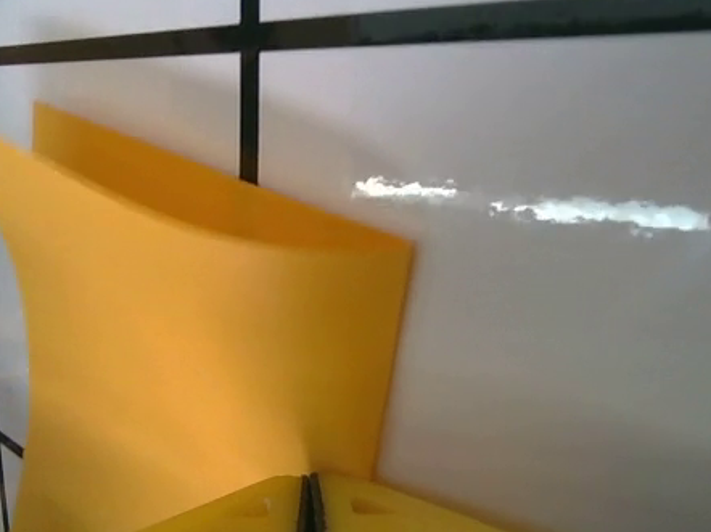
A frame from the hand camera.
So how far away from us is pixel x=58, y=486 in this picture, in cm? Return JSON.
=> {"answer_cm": 14.3}
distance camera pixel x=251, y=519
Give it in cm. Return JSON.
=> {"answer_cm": 7.4}
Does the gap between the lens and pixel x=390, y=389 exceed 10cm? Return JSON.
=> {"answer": false}
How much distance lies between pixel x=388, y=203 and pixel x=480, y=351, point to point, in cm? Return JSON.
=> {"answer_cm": 2.1}
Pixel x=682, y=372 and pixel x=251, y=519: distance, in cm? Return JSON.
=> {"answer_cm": 4.9}
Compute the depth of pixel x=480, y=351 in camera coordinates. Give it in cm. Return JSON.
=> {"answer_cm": 7.6}
